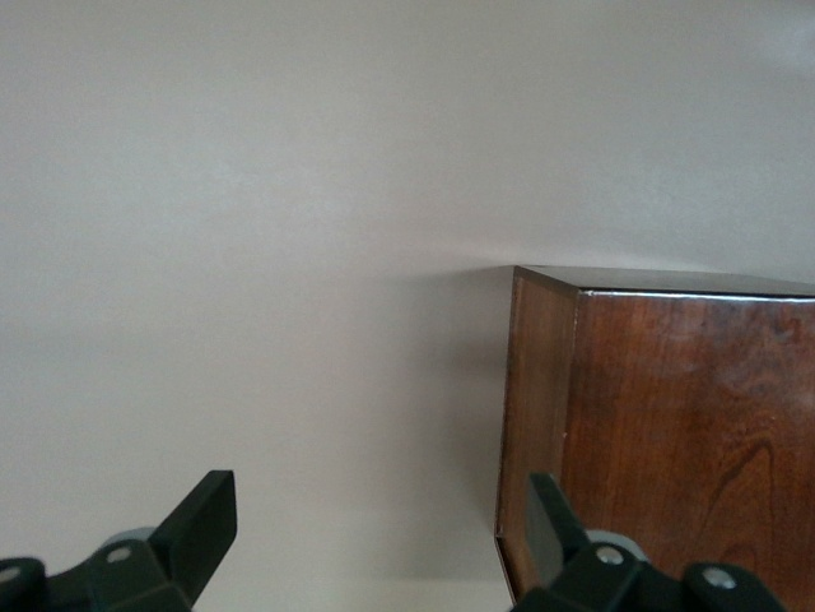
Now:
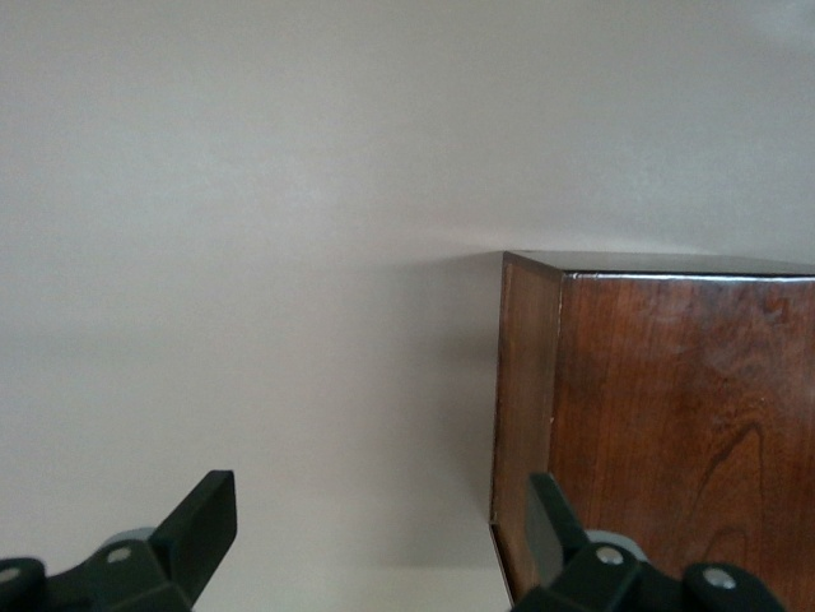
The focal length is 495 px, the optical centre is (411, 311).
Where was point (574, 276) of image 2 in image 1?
[590, 293]
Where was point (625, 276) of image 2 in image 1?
[640, 294]
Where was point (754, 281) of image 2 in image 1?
[766, 301]
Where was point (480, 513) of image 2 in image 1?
[486, 526]
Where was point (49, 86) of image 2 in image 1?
[70, 94]
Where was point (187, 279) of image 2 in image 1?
[200, 287]
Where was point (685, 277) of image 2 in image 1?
[698, 296]
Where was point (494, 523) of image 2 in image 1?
[500, 536]
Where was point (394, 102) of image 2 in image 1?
[409, 117]
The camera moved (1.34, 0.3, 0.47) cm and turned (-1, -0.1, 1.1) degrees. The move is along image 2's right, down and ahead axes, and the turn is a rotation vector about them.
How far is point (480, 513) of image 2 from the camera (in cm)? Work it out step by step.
In image 1: (486, 526)
Lens distortion: small
Without the rotation = (486, 526) rotated by (1, 0.1, -1.1) degrees = (490, 514)
Shift in x = 490 - 480 = 10 px
Pixels from centre = 490 - 411 = 79 px
Depth = (focal length * move right - pixels from centre * move ahead) / shift = (495 * 1.34 - 79 * 0.47) / 10 = (663.3 - 37.13) / 10 = 626.17 / 10 = 62.6 cm
